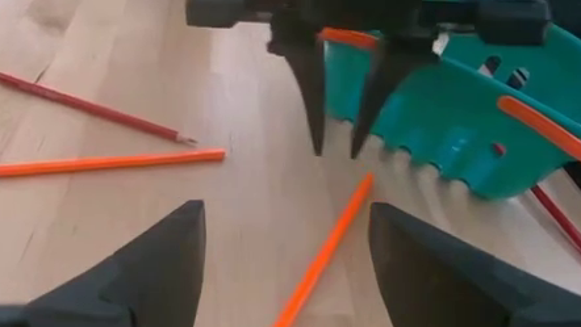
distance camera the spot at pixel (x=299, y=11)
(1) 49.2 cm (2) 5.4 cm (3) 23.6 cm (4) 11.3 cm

3

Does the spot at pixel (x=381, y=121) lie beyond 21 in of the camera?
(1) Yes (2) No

2

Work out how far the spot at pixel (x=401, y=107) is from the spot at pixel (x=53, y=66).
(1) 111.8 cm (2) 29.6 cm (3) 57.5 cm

2

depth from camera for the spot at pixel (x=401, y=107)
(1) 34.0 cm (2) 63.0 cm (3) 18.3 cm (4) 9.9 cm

1

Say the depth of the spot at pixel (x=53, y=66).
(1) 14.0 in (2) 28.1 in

1

